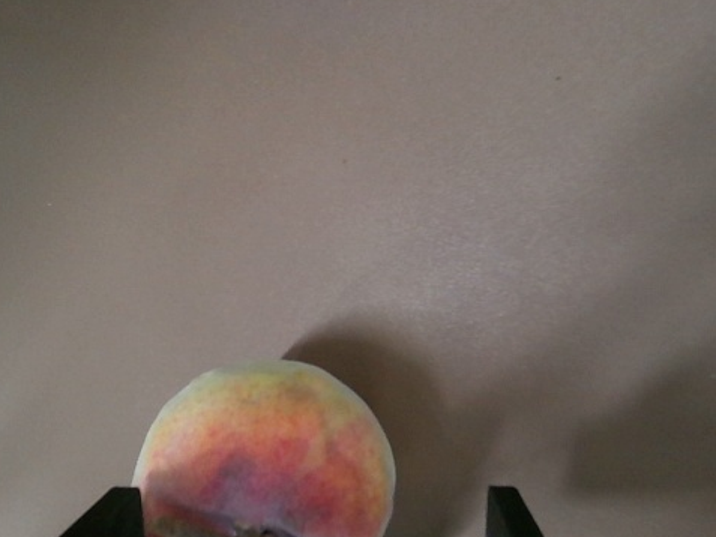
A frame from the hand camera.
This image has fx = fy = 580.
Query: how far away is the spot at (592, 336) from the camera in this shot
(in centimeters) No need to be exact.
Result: It's 16 centimeters away.
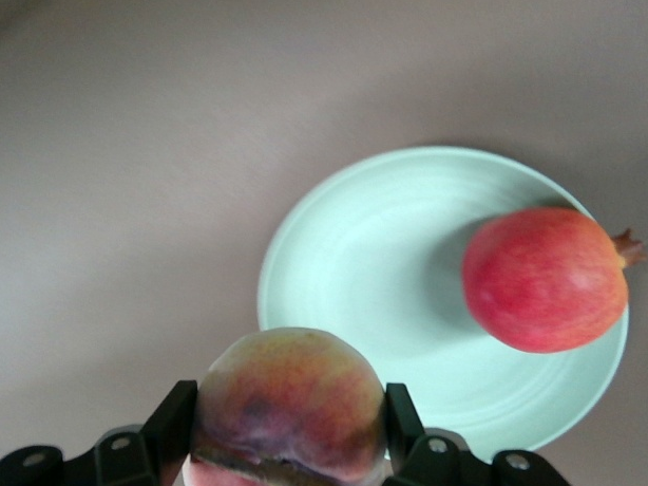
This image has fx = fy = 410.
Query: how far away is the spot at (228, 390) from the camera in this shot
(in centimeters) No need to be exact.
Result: It's 13 centimeters away.
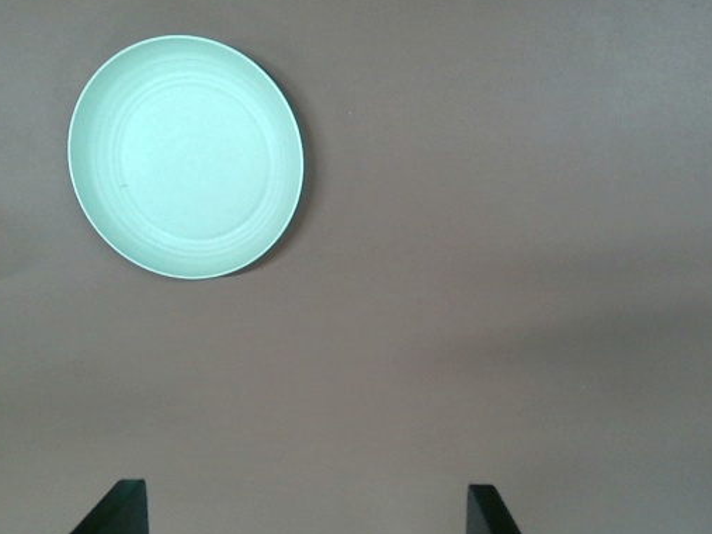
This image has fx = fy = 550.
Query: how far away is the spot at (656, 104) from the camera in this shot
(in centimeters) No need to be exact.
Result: It's 53 centimeters away.
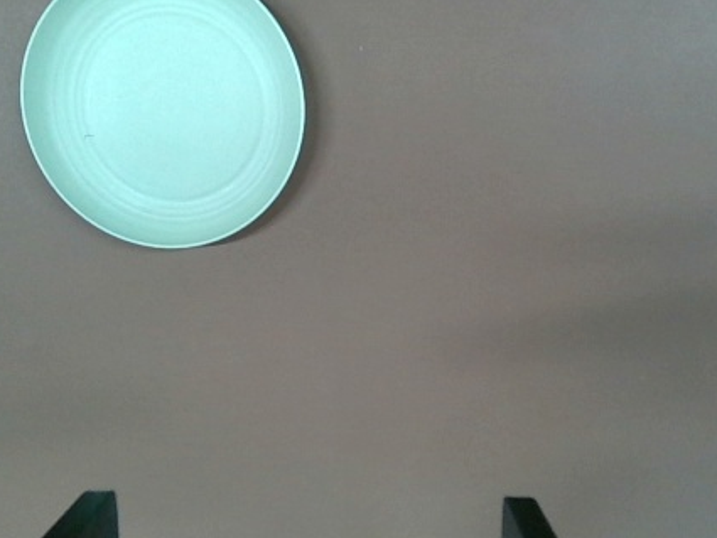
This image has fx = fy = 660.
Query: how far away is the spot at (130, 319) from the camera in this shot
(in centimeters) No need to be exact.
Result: It's 58 centimeters away.
